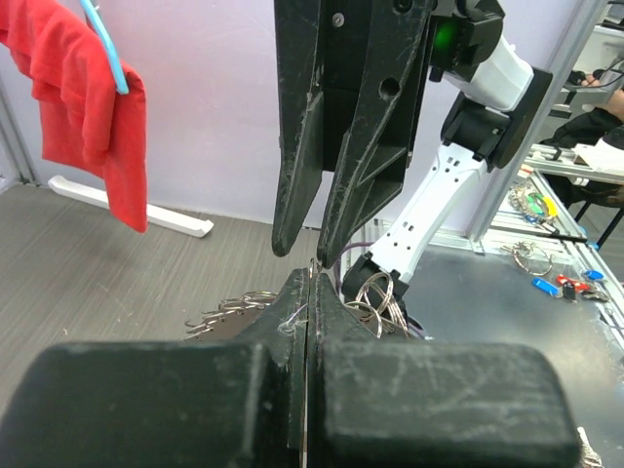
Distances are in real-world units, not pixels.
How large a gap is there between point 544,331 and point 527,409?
2.491ft

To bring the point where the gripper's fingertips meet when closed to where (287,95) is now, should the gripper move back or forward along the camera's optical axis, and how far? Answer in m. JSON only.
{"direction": "forward", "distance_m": 0.020}

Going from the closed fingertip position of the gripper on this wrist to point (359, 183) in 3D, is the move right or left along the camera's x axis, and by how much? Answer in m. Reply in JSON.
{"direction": "right", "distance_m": 0.023}

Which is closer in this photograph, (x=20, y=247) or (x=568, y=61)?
(x=568, y=61)

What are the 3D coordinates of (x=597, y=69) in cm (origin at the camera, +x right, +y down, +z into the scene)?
(59.8, -34.8, 79.2)

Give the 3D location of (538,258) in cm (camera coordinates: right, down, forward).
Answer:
(48.6, 5.0, 81.3)

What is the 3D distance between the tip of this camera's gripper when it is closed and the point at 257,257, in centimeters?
58.8

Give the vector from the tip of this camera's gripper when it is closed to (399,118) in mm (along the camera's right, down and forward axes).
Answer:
(45, -74, 37)

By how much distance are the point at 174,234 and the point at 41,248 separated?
8.95 inches

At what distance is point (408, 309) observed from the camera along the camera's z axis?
67.4 centimetres

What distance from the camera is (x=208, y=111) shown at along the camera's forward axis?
2.401 feet

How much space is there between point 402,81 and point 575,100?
0.82 metres

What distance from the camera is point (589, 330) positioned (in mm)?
682

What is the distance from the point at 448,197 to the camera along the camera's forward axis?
504 millimetres

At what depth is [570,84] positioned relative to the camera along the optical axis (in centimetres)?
76.6

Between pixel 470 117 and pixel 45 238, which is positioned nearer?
pixel 470 117

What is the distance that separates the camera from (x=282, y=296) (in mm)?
113

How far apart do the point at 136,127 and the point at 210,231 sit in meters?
0.32

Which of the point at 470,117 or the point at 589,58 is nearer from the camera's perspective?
the point at 470,117

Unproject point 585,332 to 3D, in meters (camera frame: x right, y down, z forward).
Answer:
(0.488, 0.174, 0.674)

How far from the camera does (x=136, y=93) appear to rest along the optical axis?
1.463 ft

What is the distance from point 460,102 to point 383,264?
0.754 ft

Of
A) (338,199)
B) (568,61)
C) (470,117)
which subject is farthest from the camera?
(568,61)

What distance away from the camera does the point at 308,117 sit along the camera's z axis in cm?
16.9

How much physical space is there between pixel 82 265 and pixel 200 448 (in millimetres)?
742

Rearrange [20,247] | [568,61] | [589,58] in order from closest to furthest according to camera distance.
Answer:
[568,61] < [20,247] < [589,58]

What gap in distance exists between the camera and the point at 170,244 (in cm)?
72.7
